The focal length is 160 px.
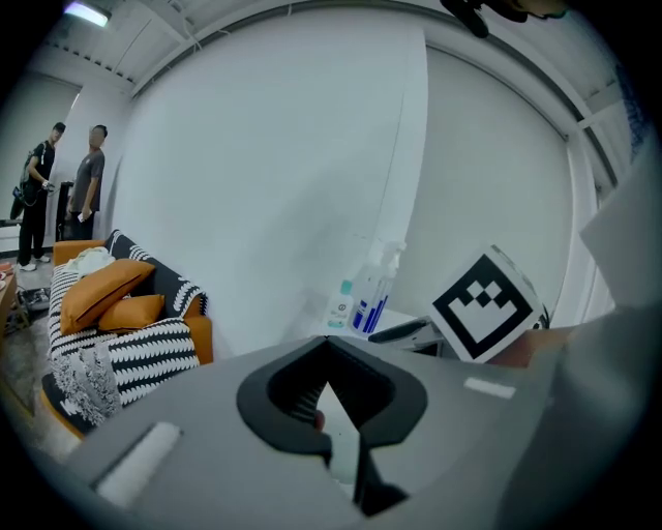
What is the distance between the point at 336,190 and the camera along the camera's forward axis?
0.448m

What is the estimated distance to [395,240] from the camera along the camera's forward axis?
43.8 centimetres

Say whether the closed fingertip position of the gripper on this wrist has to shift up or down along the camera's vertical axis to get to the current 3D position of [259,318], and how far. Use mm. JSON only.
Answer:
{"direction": "down", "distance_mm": 154}

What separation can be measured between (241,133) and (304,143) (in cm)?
30.5

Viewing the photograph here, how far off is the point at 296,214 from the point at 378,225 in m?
0.252

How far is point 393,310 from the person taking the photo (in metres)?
0.609

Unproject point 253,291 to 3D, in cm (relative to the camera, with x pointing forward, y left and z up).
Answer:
(52.1, 26.1, -10.5)

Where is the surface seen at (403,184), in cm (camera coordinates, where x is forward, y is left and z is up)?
(41.7, -23.1, 23.4)

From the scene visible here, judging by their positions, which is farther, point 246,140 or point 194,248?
point 194,248

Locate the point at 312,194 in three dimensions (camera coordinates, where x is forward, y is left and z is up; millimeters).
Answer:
(460, 45, 211)

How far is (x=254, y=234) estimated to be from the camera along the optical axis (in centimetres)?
50.1

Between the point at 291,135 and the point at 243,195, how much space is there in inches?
10.78

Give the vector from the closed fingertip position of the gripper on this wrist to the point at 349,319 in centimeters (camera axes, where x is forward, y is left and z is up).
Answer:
(29.9, -5.1, -10.3)

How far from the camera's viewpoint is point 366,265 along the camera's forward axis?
45.7 centimetres

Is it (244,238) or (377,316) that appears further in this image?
(244,238)

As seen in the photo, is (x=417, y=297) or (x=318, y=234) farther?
(x=417, y=297)

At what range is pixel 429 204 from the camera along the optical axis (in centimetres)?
55.6

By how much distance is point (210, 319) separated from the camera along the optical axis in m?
0.574

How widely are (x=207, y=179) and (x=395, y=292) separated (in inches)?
36.34

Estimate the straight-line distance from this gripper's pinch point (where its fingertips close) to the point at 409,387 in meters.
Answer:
0.066

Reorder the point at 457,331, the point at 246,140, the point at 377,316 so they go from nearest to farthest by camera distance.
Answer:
the point at 457,331
the point at 377,316
the point at 246,140

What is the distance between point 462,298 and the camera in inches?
3.35

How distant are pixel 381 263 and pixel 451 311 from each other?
0.281 meters

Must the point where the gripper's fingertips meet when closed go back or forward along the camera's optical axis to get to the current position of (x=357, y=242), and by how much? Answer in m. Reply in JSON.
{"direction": "forward", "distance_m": 0.344}

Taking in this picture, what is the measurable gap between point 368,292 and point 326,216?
9.91 inches

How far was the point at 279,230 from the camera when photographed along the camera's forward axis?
0.486 metres

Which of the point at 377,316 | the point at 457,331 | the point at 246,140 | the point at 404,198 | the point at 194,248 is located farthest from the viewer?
the point at 194,248
